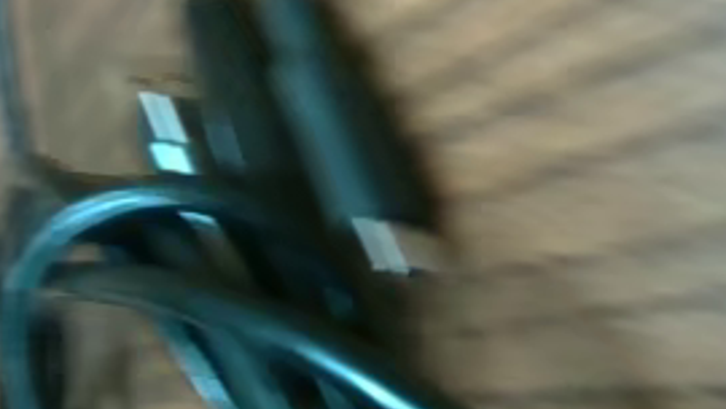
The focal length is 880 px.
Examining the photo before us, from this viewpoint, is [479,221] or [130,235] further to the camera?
[130,235]

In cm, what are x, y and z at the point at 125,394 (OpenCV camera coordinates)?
(-4.9, 3.9, 17.9)

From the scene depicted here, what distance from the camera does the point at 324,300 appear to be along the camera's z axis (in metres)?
0.110

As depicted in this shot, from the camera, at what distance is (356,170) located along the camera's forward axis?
0.103 metres

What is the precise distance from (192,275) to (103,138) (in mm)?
72

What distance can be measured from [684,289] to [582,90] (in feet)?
0.071

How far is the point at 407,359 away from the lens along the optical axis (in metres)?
0.111

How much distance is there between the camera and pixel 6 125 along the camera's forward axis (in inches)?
8.84

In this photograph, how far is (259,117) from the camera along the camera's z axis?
117 mm

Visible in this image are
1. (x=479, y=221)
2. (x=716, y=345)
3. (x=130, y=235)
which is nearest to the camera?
(x=716, y=345)

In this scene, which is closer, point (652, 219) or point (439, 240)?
point (652, 219)

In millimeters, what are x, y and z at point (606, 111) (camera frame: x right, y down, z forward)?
(23, -9, 84)

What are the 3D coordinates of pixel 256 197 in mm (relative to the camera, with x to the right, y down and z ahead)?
(-14, -1, 114)

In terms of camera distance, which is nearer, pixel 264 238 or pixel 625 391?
pixel 625 391

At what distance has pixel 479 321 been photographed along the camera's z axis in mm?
101

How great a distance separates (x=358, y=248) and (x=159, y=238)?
0.098 feet

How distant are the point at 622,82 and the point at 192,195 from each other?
0.193ft

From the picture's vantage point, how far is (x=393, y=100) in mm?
108

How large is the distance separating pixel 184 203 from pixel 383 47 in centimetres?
3.4

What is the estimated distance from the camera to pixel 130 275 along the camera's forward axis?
0.122 m

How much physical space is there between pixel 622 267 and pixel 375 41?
4.3 centimetres

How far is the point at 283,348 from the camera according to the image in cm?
9.9

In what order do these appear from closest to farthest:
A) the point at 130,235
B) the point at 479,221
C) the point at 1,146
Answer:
the point at 479,221 < the point at 130,235 < the point at 1,146
